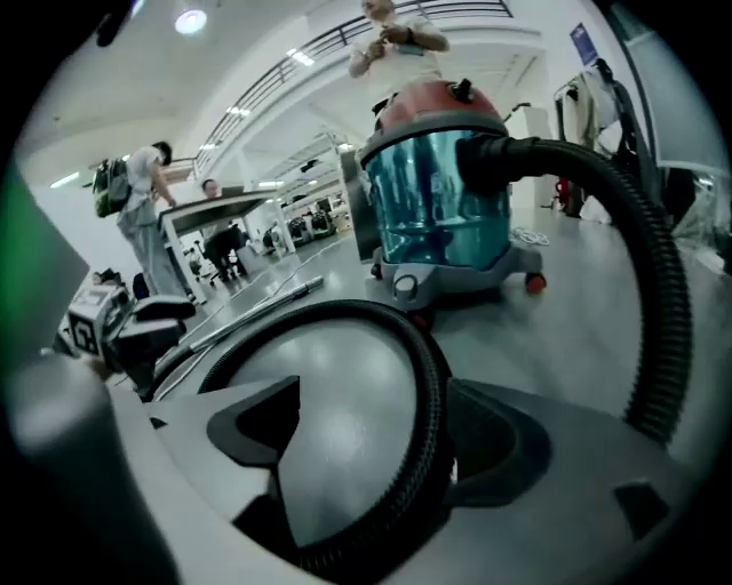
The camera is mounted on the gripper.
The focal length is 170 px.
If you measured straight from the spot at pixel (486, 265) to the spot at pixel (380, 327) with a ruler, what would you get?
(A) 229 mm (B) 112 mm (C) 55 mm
(A)
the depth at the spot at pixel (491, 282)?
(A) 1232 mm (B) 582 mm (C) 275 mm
(C)
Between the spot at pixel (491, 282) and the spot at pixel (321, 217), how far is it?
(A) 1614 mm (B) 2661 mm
(B)
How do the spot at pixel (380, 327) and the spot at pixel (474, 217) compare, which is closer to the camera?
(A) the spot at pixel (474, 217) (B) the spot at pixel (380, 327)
(A)
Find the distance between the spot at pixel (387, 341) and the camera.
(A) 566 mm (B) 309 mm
(B)
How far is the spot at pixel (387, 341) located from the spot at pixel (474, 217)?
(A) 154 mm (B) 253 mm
(B)
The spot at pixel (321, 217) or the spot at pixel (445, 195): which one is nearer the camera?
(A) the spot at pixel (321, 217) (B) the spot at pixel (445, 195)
(B)
